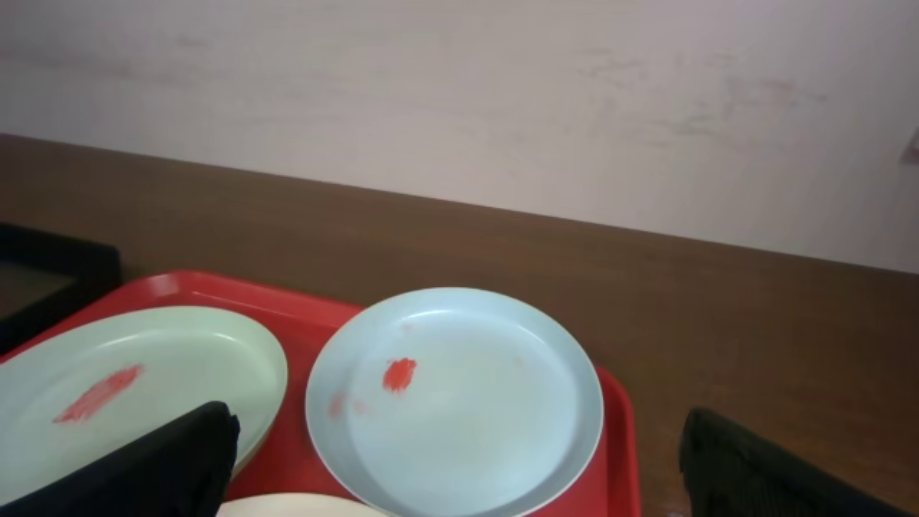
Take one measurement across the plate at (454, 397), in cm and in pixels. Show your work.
Real size ~ 19.2 cm
Edges: (306, 402), (602, 402)
Size in pixels = 602 - 306 = 296 px
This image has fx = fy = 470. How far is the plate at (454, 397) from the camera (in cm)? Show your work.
Depth = focal length * real size / size in pixels = 470 * 19.2 / 296 = 30.5 cm
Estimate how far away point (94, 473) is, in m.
0.064
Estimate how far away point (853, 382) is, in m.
0.382
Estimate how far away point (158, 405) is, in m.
0.298
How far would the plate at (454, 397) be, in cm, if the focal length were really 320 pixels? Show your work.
Depth = focal length * real size / size in pixels = 320 * 19.2 / 296 = 20.8 cm
